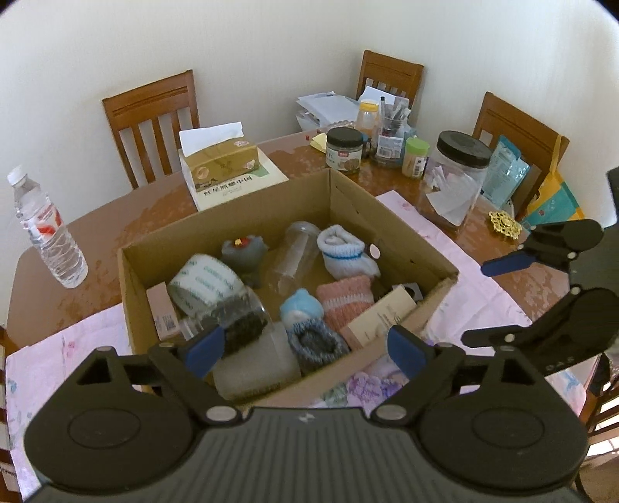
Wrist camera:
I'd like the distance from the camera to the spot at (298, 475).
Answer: 3.9 centimeters
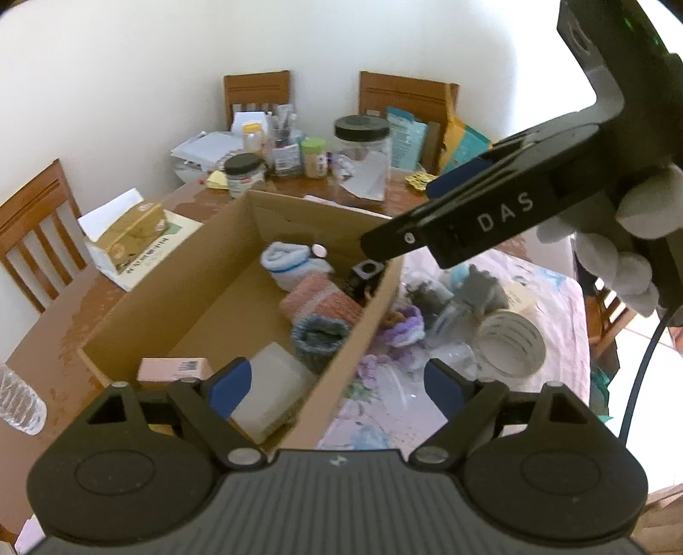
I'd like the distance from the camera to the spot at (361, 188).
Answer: 51.9 centimeters
